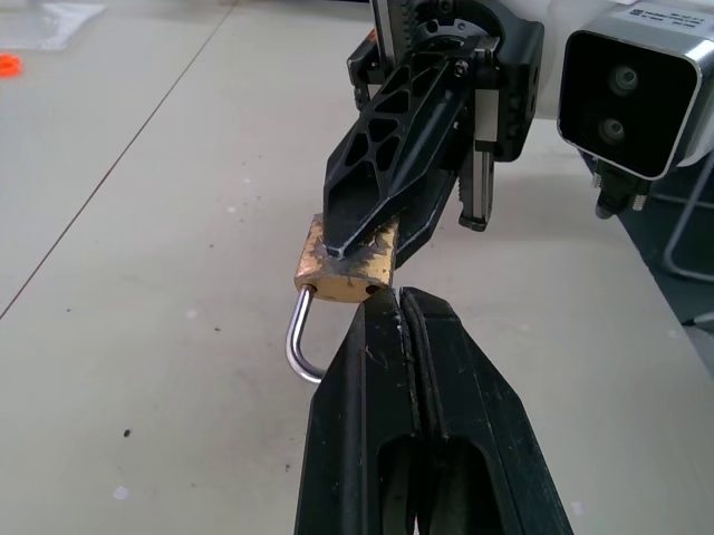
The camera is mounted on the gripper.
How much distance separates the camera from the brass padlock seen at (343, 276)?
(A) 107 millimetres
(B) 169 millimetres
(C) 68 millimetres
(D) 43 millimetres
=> (A)
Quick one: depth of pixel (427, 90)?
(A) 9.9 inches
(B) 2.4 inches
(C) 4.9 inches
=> (C)
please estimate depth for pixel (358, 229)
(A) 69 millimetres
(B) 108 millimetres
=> (B)
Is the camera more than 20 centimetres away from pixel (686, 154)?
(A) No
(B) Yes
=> (A)
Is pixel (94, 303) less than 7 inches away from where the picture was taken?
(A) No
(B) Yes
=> (A)
